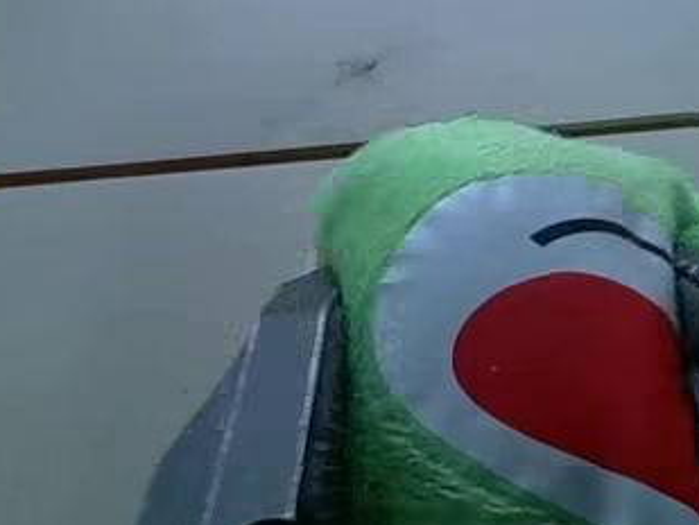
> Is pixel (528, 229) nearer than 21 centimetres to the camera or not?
Yep
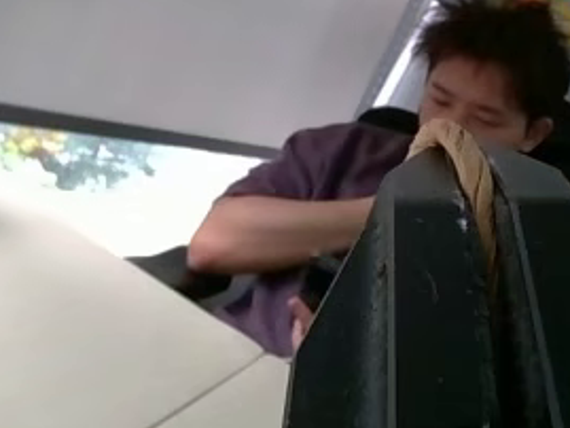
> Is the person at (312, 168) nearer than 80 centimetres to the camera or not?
Nope
